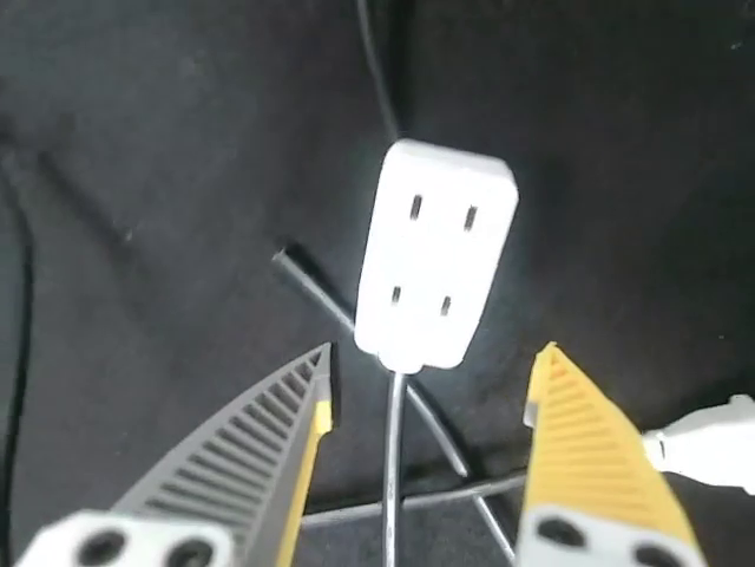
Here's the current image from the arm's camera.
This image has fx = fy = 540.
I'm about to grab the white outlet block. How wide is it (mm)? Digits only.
29
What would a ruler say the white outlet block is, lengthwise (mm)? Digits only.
56
